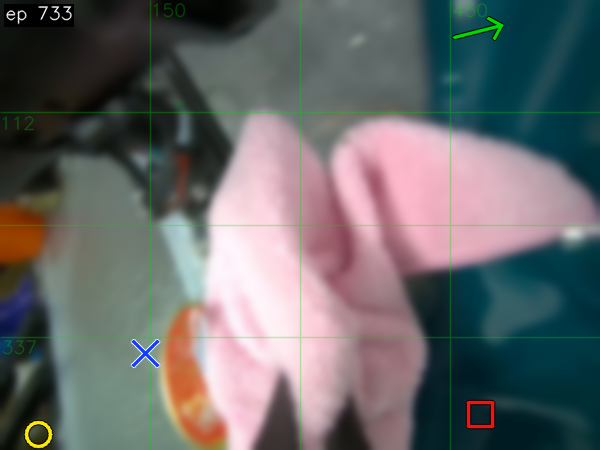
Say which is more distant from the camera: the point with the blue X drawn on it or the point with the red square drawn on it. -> the point with the blue X drawn on it
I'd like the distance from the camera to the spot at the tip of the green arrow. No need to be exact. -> 139 mm
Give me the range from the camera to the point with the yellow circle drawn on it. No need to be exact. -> 498 mm
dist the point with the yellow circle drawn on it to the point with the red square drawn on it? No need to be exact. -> 747 mm
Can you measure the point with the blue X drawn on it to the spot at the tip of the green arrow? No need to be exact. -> 432 mm
